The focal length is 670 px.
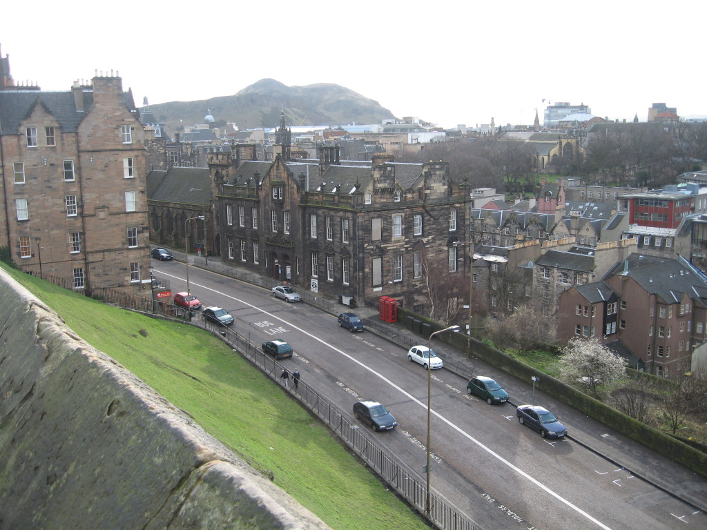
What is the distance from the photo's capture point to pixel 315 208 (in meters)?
59.7

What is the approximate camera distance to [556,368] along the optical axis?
157 feet

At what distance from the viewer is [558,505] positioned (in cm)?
2744

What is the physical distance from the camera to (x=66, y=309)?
3119 cm

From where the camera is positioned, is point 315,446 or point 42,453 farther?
point 315,446

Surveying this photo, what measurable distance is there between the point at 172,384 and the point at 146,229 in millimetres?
24375

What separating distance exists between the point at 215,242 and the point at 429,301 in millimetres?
30745

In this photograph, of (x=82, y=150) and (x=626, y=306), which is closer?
(x=82, y=150)

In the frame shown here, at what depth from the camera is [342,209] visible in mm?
56219

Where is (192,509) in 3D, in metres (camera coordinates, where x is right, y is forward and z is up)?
(-2.30, 9.59, -3.49)

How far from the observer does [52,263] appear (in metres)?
46.0

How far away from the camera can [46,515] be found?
39.4ft

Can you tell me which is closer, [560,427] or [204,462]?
[204,462]

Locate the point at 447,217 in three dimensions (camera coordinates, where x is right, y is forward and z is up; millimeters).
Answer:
(8389, 60344, 4303)

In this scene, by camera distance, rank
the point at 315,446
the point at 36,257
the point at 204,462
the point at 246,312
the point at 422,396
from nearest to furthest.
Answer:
the point at 204,462, the point at 315,446, the point at 422,396, the point at 36,257, the point at 246,312

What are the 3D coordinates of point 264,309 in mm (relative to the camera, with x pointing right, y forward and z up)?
(-7266, 54688, -3619)

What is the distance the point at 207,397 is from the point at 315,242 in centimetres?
3288

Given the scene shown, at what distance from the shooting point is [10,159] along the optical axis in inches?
1732

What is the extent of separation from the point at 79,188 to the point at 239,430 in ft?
90.9

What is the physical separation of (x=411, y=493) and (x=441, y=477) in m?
2.88

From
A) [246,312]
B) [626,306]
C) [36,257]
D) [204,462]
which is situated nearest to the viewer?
[204,462]

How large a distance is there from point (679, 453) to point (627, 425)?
2.99 meters

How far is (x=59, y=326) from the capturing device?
16.5 meters
